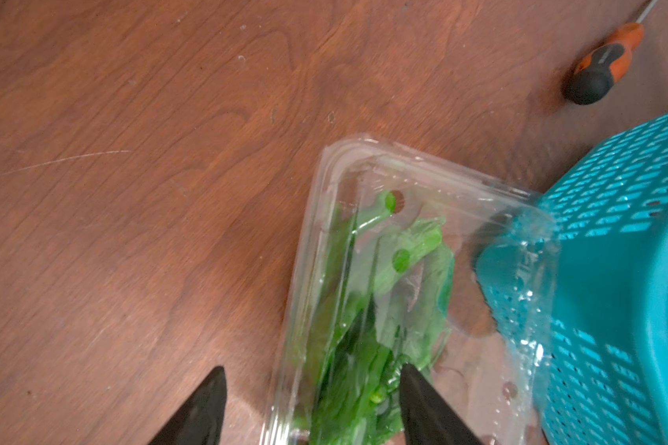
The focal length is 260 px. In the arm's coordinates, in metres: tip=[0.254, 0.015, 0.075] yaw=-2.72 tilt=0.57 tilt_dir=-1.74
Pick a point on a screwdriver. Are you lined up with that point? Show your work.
Screwdriver: pixel (603, 66)
Spot straight below the gripper: (281, 311)
Gap right in the image ~ 0.247 m
Gap up in the image ~ 0.160 m
Image right, in the arm's axes = (cos(yaw), sin(yaw)) = (cos(-2.72), sin(-2.72)) = (-0.912, -0.409)
Image up, in the arm's axes = (-sin(yaw), cos(yaw)) = (0.409, -0.912)
Move = gap right * image right + gap up * image up = 0.247 * (-0.912, -0.409) + 0.160 * (0.409, -0.912) = (-0.160, -0.247) m
Goal = tip + move = (0.254, 0.015) + (-0.160, -0.247) = (0.094, -0.232) m
Length of the move = sqrt((-0.160)**2 + (-0.247)**2) = 0.294 m
Lined up (within 0.02 m)? 0.294 >= 0.02, so no
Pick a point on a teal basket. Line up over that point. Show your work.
Teal basket: pixel (622, 346)
Spot straight below the gripper: (281, 311)
Gap right in the image ~ 0.137 m
Gap up in the image ~ -0.003 m
Image right, in the arm's axes = (cos(yaw), sin(yaw)) = (cos(-2.72), sin(-2.72)) = (-0.912, -0.409)
Image up, in the arm's axes = (-sin(yaw), cos(yaw)) = (0.409, -0.912)
Move = gap right * image right + gap up * image up = 0.137 * (-0.912, -0.409) + (-0.003) * (0.409, -0.912) = (-0.126, -0.053) m
Goal = tip + move = (0.254, 0.015) + (-0.126, -0.053) = (0.128, -0.038) m
Length of the move = sqrt((-0.126)**2 + (-0.053)**2) = 0.137 m
Lined up already (within 0.02 m)? 0.137 >= 0.02, so no
